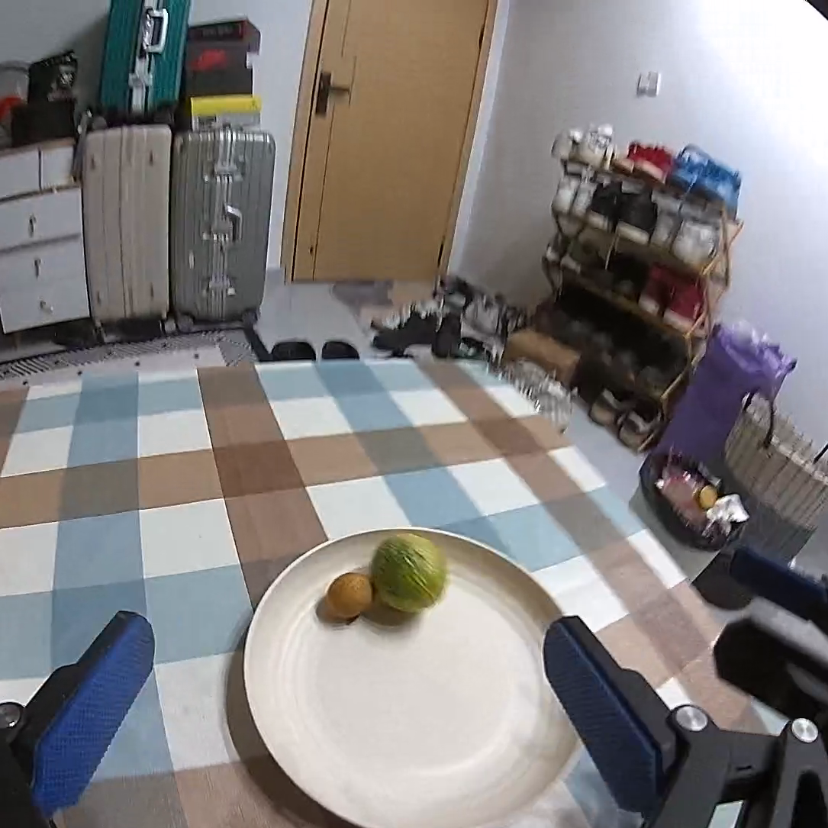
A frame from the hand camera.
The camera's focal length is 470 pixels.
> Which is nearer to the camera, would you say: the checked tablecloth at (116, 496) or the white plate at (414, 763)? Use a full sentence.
Comparing the checked tablecloth at (116, 496) with the white plate at (414, 763), the nearer to the camera is the white plate.
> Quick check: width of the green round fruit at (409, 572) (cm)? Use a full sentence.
From the image, the width of the green round fruit at (409, 572) is estimated at 4.7 cm.
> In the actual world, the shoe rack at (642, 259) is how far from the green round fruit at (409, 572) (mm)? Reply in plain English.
Straight-line distance, the shoe rack at (642, 259) to the green round fruit at (409, 572): 1619 mm.
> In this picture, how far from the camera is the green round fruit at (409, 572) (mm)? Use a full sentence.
The range from the camera to the green round fruit at (409, 572) is 259 mm.
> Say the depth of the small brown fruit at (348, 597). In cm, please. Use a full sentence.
Along the camera's viewing axis, the small brown fruit at (348, 597) is 26.5 cm out.
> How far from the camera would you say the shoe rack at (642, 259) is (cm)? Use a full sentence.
The shoe rack at (642, 259) has a depth from the camera of 125.8 cm.
